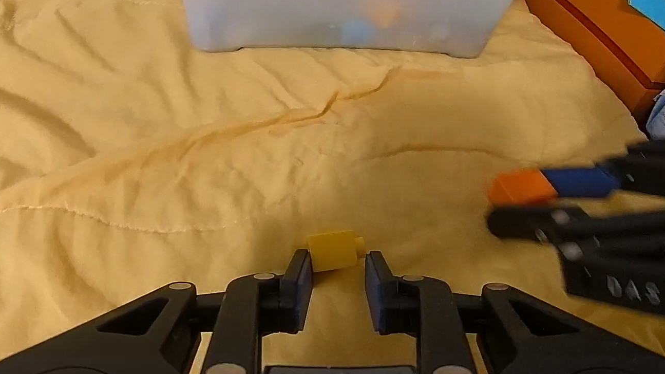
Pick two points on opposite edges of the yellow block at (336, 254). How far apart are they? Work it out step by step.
True size: about 1.6 cm
Opposite edges: (332, 231), (339, 269)
Size in pixels = sqrt((339 - 332)^2 + (269 - 231)^2) = 39 px
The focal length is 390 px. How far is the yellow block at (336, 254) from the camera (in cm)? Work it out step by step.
Distance from the camera = focal length * true size / size in pixels = 390 * 1.6 / 39 = 16.0 cm
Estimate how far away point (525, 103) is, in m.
0.26
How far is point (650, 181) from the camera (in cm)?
14.1
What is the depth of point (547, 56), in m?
0.30
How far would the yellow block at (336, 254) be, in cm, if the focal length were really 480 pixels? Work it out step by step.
Distance from the camera = focal length * true size / size in pixels = 480 * 1.6 / 39 = 19.7 cm
